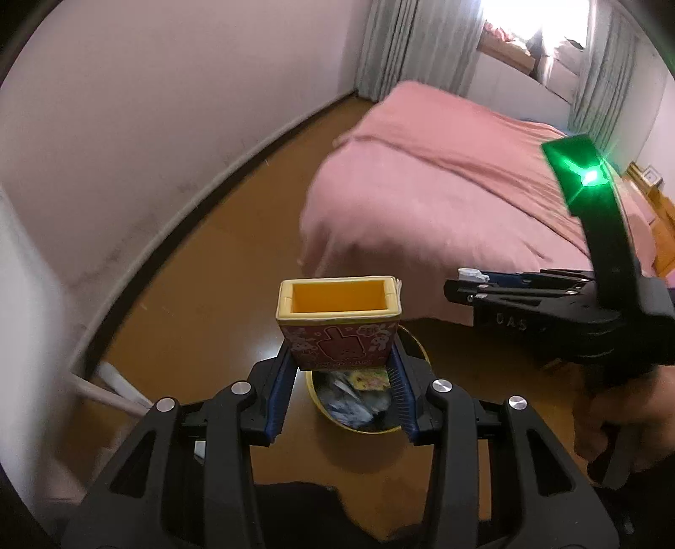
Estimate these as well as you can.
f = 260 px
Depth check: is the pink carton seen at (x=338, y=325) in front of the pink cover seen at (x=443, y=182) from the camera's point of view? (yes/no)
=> yes
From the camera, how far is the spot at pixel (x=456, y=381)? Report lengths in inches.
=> 27.9
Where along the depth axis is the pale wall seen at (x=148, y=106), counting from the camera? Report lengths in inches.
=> 18.4
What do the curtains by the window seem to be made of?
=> Grey fabric
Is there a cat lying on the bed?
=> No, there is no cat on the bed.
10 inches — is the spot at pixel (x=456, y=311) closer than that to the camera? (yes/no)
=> no
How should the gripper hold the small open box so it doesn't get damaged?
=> Grip it gently by its opposite sides so the thin walls don't get crushed.
